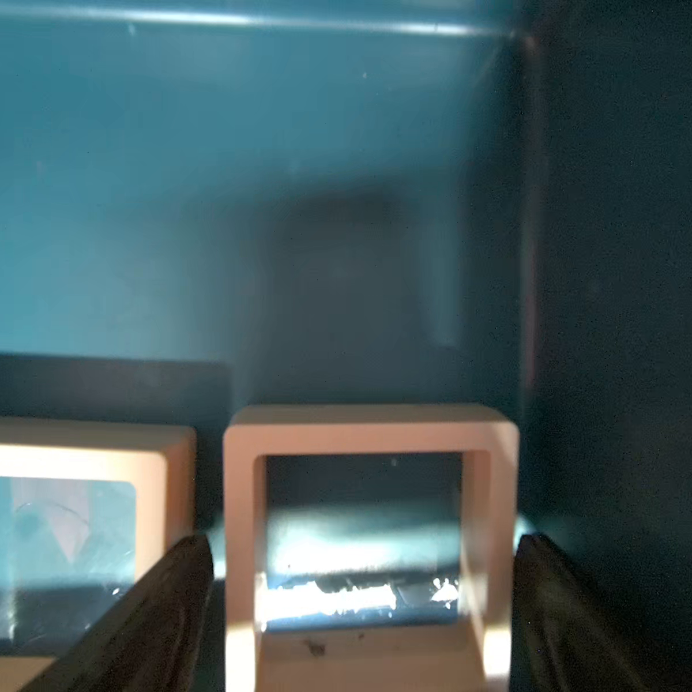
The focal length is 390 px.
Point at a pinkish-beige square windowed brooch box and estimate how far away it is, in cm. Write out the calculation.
Pixel: (368, 428)
Edges: (225, 548), (512, 548)
Size in the image = 512 - 225 = 287 px
True size ≈ 6.8 cm
Depth = focal length * true size / size in the image = 390 * 6.8 / 287 = 9.2 cm
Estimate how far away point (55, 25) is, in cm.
9.9
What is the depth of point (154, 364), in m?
0.107
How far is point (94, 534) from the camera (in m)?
0.107
